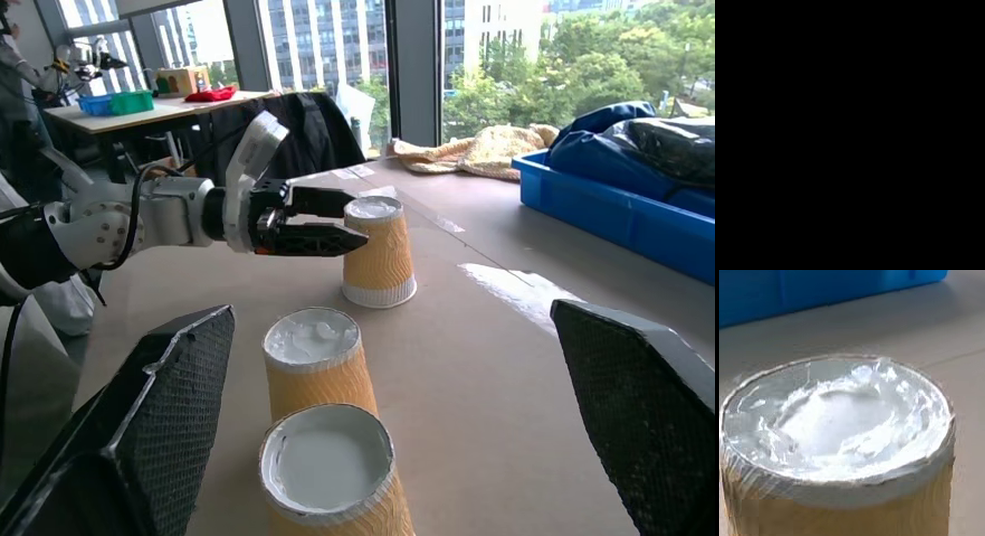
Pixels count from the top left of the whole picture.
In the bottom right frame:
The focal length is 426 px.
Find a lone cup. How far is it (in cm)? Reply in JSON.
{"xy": [837, 532], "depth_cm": 8.6}
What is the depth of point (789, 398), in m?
0.103
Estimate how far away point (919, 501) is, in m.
0.091
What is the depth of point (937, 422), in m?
0.095
